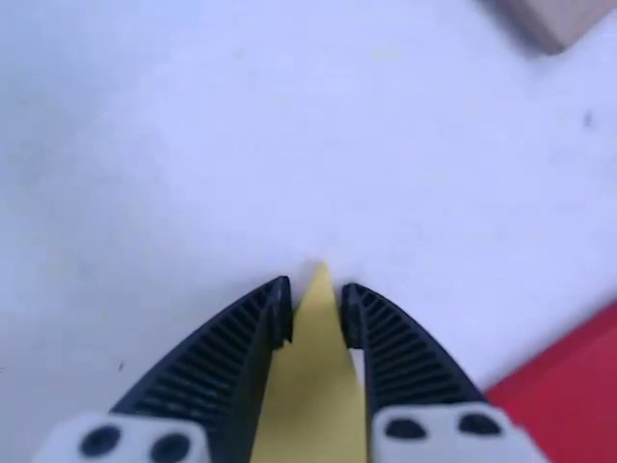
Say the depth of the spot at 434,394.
8.3 cm.
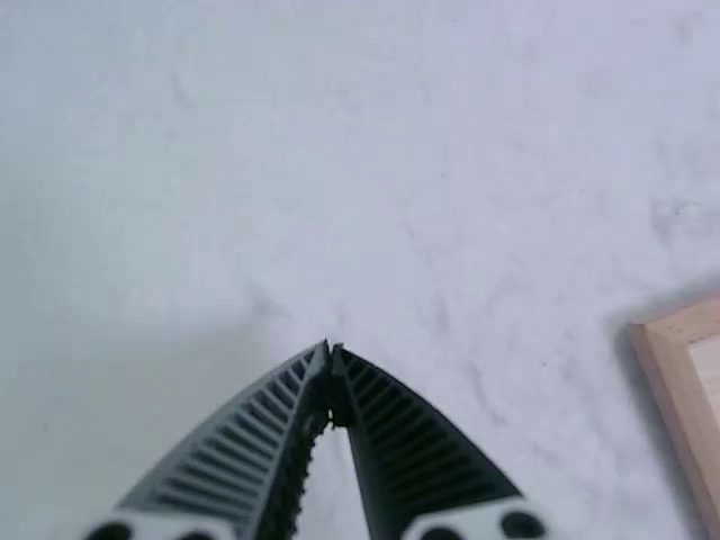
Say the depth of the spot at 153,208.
15.1 cm.
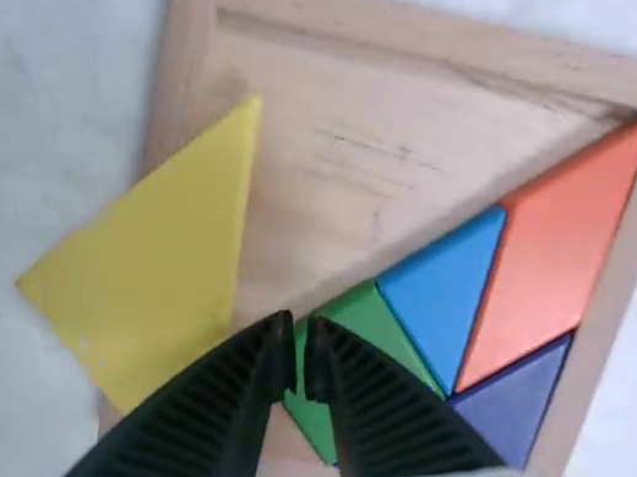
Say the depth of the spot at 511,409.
13.8 cm.
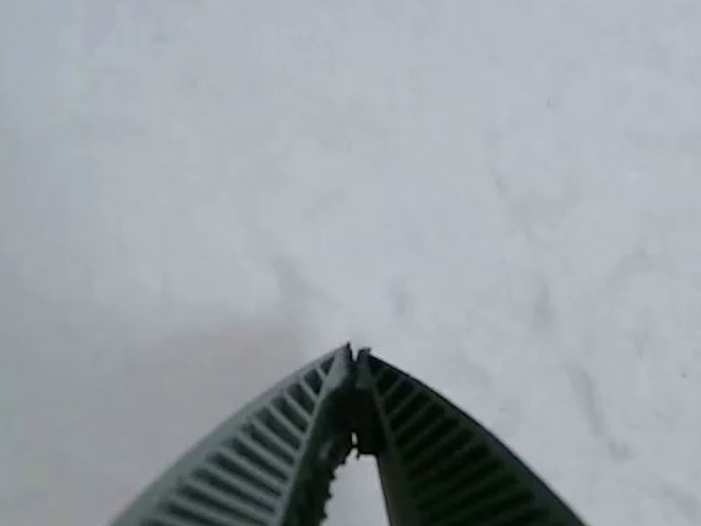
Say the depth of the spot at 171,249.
13.8 cm.
